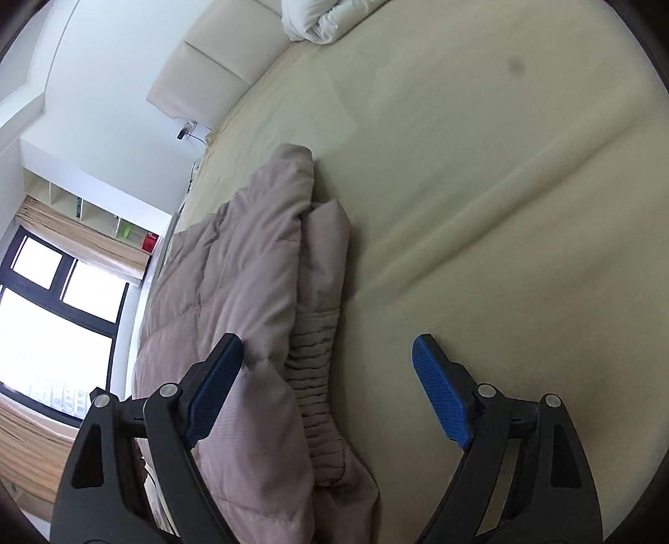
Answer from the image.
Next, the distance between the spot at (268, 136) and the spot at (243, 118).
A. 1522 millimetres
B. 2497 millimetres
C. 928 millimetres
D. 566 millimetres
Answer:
D.
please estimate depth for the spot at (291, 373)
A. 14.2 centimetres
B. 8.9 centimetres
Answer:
A.
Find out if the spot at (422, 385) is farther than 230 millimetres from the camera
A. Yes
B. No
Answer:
B.
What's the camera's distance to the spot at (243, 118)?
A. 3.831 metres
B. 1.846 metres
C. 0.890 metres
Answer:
C.
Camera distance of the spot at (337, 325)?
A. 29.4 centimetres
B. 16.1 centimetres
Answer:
B.
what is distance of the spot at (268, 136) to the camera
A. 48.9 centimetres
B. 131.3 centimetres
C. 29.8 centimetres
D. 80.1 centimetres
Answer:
A.
